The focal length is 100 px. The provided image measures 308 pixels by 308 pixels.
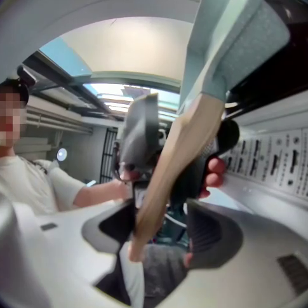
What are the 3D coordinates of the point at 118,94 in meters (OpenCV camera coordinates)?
(-0.638, -1.063, 1.509)

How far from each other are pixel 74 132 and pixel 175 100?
5.71 meters

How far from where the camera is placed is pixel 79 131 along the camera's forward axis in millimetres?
3786

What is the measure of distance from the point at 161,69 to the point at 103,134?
15.363ft

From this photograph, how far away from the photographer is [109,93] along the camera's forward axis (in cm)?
149.3

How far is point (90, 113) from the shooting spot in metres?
3.27

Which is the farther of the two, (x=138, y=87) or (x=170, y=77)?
(x=138, y=87)

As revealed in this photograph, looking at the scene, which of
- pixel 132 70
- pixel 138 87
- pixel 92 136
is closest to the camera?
pixel 132 70

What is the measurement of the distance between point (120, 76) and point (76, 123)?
3.82 m

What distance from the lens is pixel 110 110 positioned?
2455mm

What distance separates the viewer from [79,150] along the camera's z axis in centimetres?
464.9

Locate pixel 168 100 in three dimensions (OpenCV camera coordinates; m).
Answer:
(0.236, -0.880, 1.457)

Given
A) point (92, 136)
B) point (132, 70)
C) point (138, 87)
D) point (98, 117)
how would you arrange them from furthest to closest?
point (92, 136) → point (98, 117) → point (138, 87) → point (132, 70)

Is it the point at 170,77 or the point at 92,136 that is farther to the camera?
the point at 92,136

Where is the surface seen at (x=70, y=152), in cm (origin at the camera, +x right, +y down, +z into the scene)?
(-480.3, -8.4, 459.0)

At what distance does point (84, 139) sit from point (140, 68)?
5213 millimetres

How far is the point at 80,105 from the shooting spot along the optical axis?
8.383 ft

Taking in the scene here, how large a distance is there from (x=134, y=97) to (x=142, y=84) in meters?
0.51

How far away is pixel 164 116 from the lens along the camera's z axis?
2161mm

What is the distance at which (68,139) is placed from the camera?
176.26 inches

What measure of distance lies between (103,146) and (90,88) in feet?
12.39

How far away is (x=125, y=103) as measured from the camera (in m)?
1.88
